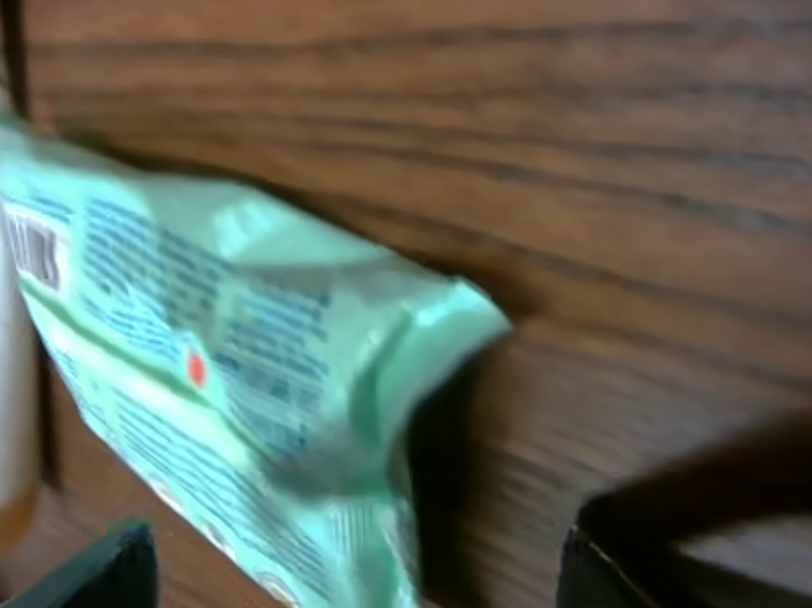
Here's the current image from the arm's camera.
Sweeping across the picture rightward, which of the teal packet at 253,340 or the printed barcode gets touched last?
the teal packet
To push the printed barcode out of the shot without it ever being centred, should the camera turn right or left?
right
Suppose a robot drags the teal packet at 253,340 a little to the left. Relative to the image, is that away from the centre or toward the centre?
away from the centre
